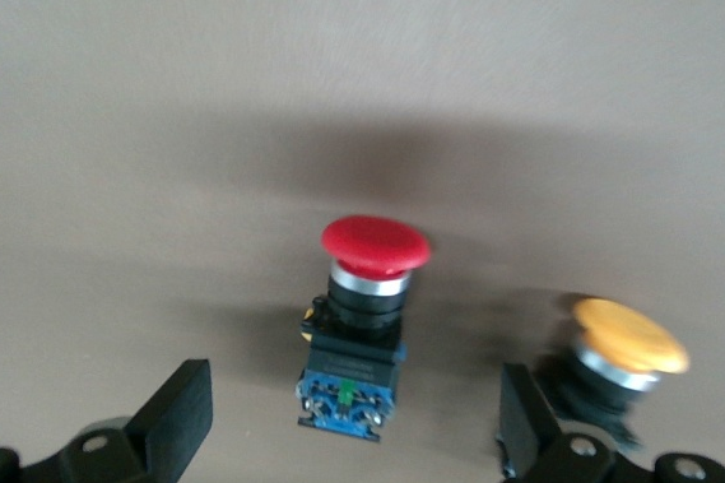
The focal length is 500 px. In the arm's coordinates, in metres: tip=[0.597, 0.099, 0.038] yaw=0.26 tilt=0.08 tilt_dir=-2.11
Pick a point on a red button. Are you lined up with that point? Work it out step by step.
Red button: at (366, 328)
Going straight down, the gripper lands at: (365, 351)
Offset right in the image ≈ 0.000 m
Offset up in the image ≈ 0.009 m
Image right, in the arm's axes = (cos(yaw), sin(yaw)) = (cos(0.26), sin(0.26)) = (0.966, 0.257)
Image up, in the arm's axes = (-sin(yaw), cos(yaw)) = (-0.257, 0.966)
Move = offset right × image right + offset up × image up = 0.000 × (0.966, 0.257) + 0.009 × (-0.257, 0.966) = (-0.002, 0.009) m
Target = tip + move = (0.597, 0.099) + (-0.002, 0.009) = (0.595, 0.108) m
Distance to move = √((-0.002)² + 0.009²) = 0.009 m
Lined up (within 0.02 m)? 0.009 < 0.02, so yes
